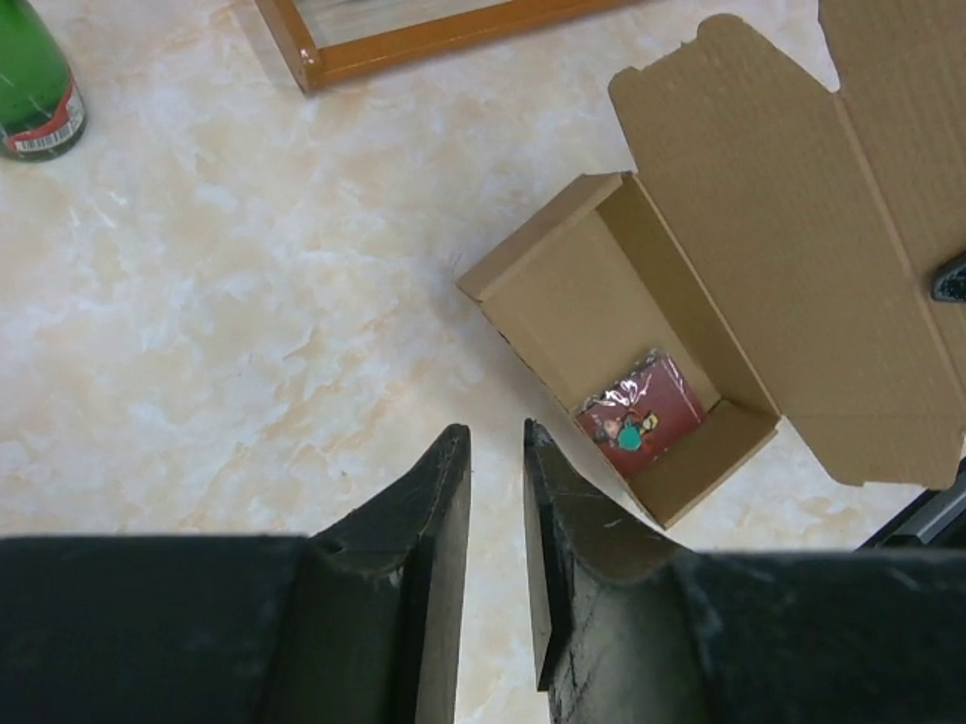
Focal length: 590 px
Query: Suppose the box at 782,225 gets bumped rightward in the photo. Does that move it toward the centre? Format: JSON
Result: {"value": "no"}
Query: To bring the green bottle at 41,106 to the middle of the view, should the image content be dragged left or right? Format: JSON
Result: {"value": "right"}
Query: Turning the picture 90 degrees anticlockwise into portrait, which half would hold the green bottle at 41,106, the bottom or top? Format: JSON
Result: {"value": "bottom"}
